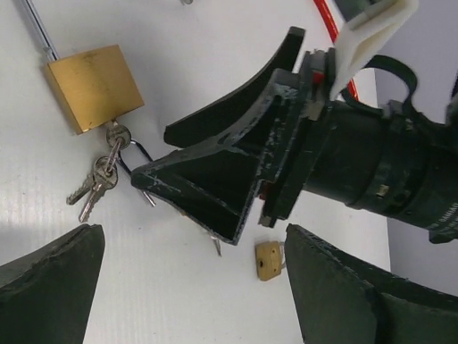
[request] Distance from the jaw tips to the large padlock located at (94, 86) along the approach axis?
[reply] 4.2 inches.
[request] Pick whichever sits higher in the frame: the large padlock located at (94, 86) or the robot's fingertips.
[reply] The large padlock located at (94, 86) is higher in the frame.
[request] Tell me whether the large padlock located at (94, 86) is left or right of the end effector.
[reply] From what I can see, left.
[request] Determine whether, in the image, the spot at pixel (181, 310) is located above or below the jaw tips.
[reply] The spot at pixel (181, 310) appears below the jaw tips in the image.
